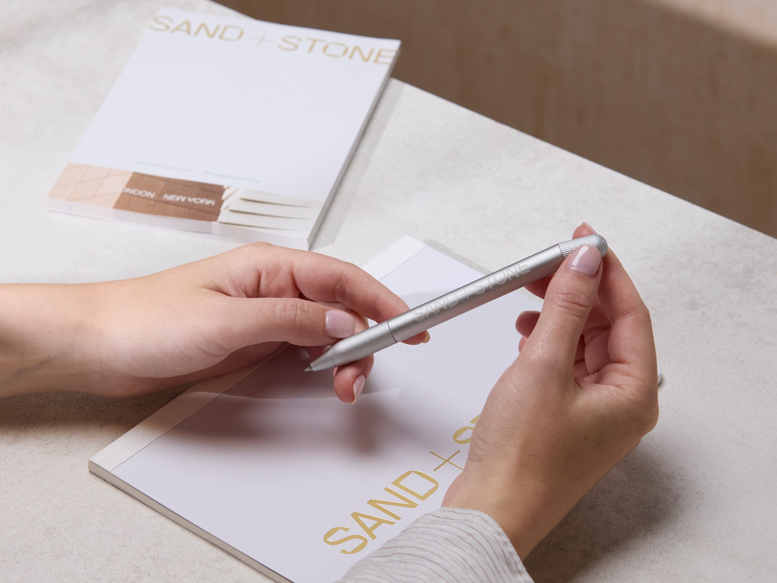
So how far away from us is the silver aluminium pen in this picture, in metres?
0.465 metres

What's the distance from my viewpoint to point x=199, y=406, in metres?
0.486 metres

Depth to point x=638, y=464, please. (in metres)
0.477 metres

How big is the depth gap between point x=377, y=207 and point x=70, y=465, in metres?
0.111 metres

